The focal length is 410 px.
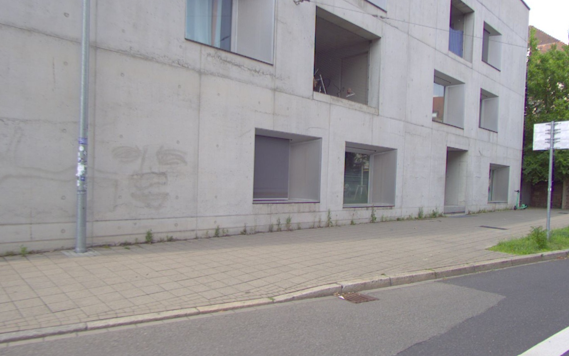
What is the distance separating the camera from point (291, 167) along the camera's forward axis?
12495 millimetres

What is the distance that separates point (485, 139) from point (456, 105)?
3196 mm

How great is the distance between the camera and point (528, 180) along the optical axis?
2931 cm

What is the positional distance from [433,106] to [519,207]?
12.2 m

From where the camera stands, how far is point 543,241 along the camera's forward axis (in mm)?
10654

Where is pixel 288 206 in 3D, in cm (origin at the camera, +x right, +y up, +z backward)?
(10, -80, -1176)

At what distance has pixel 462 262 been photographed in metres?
8.38

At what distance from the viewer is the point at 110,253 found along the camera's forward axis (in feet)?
24.1

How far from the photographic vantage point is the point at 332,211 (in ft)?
43.4

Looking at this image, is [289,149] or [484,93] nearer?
[289,149]

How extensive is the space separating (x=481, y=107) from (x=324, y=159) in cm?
1260

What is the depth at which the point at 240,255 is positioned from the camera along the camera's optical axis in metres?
7.85

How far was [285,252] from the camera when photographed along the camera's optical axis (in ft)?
27.0

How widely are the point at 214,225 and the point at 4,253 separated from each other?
173 inches

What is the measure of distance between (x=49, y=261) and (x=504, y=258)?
8.78 m

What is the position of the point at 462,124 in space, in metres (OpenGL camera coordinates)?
(8.47, 2.45, -20.16)

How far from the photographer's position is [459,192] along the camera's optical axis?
19.4m

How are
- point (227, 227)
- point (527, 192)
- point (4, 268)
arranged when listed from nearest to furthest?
point (4, 268) → point (227, 227) → point (527, 192)

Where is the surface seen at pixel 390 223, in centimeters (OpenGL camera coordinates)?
(360, -151, -1414)

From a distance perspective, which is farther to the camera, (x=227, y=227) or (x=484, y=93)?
(x=484, y=93)

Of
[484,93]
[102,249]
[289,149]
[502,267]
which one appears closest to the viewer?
[102,249]

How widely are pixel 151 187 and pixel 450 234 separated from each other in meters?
8.52

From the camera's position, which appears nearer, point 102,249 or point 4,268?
point 4,268
